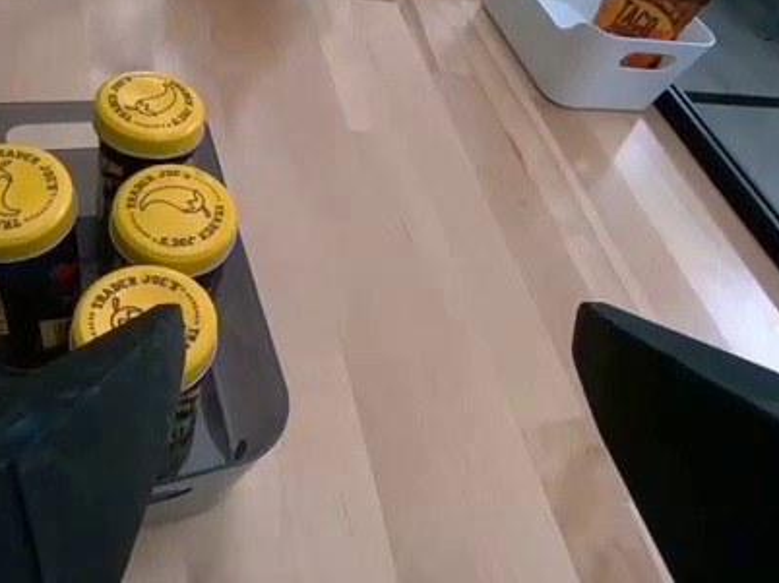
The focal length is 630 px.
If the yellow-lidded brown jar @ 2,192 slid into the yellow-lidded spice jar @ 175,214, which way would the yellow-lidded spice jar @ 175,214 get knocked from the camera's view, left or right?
right
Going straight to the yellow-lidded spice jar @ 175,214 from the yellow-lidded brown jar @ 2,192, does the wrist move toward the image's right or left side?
right
